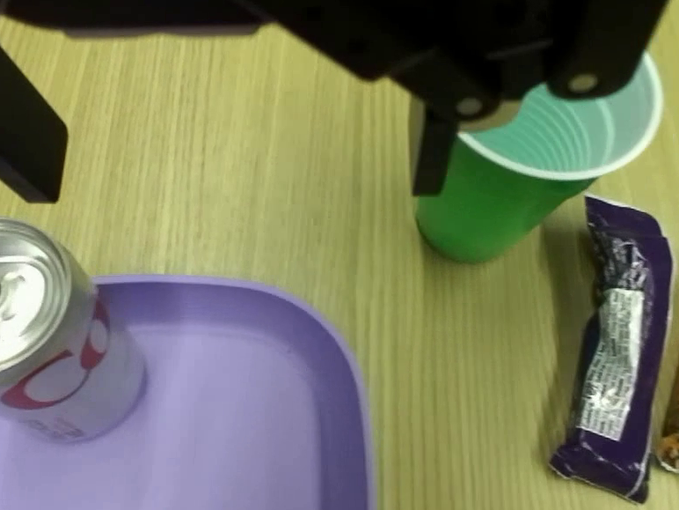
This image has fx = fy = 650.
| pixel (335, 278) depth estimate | 33.0 centimetres |
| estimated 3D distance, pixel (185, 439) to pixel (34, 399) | 8.8 centimetres |
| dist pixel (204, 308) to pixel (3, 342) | 11.9 centimetres |
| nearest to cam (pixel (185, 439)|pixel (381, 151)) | Pixel (185, 439) |
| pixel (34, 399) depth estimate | 21.9 centimetres |
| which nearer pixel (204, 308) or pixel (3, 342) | Pixel (3, 342) |
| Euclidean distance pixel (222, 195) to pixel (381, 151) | 9.1 centimetres |
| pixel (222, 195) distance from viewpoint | 34.3 centimetres |
